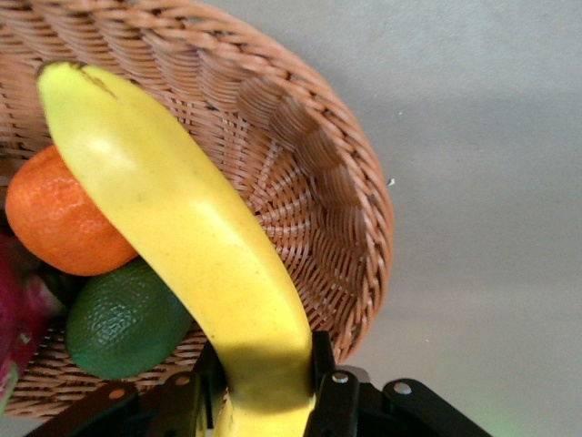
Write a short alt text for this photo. Gripper holding a banana over a fruit basket
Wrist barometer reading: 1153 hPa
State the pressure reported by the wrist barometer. The wrist barometer reads 1153 hPa.
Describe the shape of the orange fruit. It is round and slightly flattened.
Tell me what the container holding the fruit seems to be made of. It seems to be made of woven wicker.
How long would a straight line from the wicker basket at pixel <318, 174> to the yellow banana at pixel <195, 237> be? It's about 10.9 centimetres.
